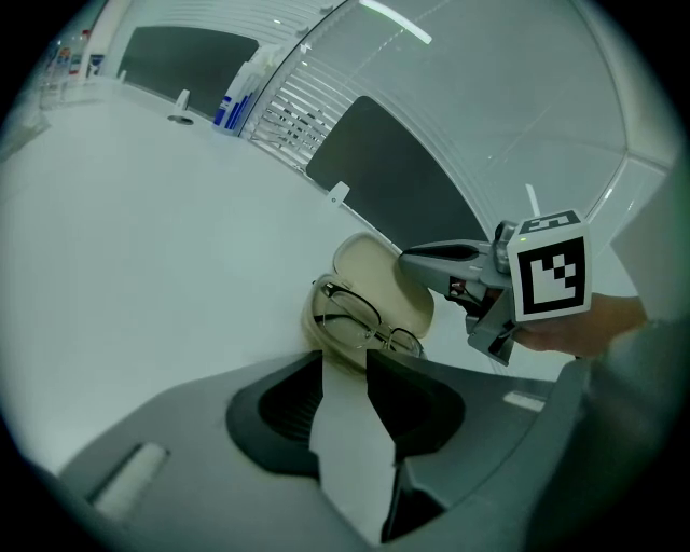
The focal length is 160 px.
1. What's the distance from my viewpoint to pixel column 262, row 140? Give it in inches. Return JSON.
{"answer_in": 13.5}
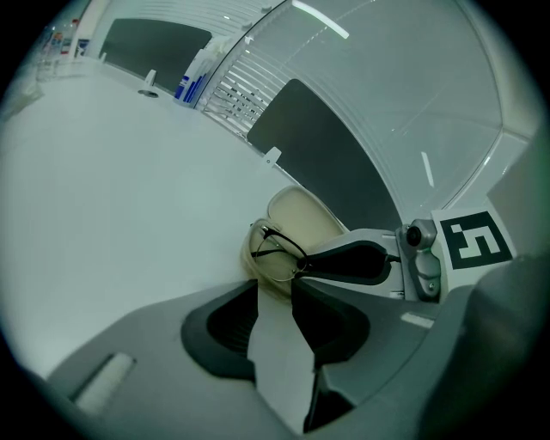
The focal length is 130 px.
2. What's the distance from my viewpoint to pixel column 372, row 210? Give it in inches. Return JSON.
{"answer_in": 18.8}
